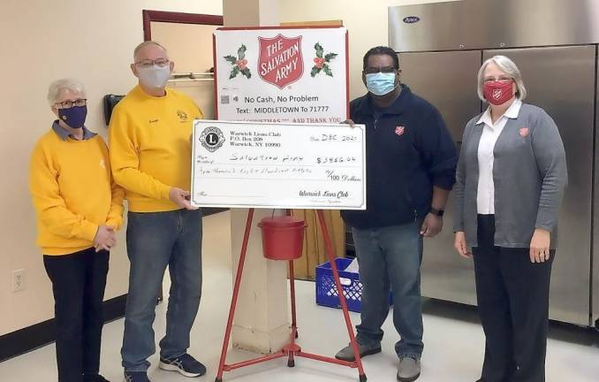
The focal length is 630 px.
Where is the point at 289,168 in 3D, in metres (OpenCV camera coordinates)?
(-0.05, -0.10, 2.93)

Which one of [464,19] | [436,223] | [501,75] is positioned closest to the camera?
[501,75]

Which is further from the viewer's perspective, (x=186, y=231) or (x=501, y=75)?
(x=186, y=231)

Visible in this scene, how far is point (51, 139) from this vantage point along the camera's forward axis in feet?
9.03

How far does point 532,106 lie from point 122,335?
270 centimetres

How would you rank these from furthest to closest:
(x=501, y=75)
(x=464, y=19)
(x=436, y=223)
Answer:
1. (x=464, y=19)
2. (x=436, y=223)
3. (x=501, y=75)

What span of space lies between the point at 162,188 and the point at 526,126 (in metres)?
1.60

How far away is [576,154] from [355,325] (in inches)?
62.7

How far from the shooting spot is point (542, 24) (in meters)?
3.48

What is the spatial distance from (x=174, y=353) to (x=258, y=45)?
5.43 feet

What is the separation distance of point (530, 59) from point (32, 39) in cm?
278

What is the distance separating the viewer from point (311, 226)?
15.8 feet

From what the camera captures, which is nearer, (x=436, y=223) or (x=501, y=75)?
(x=501, y=75)

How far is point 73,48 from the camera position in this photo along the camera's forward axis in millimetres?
3777

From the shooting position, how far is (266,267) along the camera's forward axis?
3486 millimetres

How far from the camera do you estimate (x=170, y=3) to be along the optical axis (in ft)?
14.9

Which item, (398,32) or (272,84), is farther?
(398,32)

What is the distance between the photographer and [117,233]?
4.14 m

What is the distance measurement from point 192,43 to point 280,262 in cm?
468

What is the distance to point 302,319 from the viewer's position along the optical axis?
4074mm

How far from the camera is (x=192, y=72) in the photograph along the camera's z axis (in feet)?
24.5

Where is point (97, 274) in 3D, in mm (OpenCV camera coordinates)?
(-931, 385, 2916)

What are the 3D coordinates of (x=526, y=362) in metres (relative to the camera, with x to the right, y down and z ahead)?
(0.98, 0.74, 2.73)
